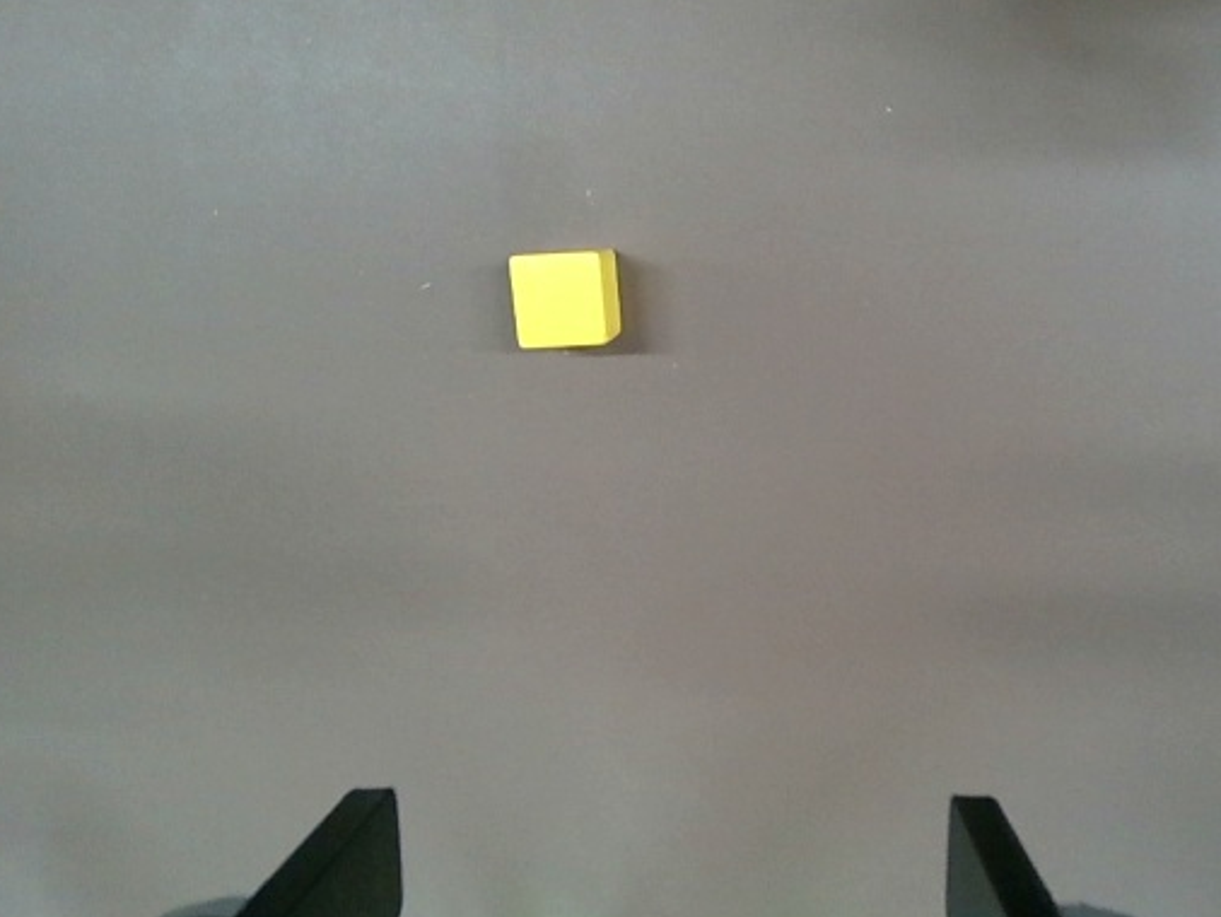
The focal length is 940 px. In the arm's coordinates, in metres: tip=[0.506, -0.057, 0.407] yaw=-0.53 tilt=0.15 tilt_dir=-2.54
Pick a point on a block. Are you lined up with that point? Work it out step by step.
Block: at (570, 288)
Spot straight below the gripper: (762, 409)
Error right in the image ≈ -0.102 m
Error up in the image ≈ 0.075 m
Image right, in the arm's axes = (cos(yaw), sin(yaw)) = (cos(-0.53), sin(-0.53)) = (0.863, -0.506)
Image up, in the arm's axes = (-sin(yaw), cos(yaw)) = (0.506, 0.863)
Move = error right × image right + error up × image up = -0.102 × (0.863, -0.506) + 0.075 × (0.506, 0.863) = (-0.050, 0.116) m
New position = tip + move = (0.506, -0.057) + (-0.050, 0.116) = (0.456, 0.059) m
Distance to move = √((-0.050)² + 0.116²) = 0.126 m
Lined up (within 0.02 m)? 0.126 ≥ 0.02, so no
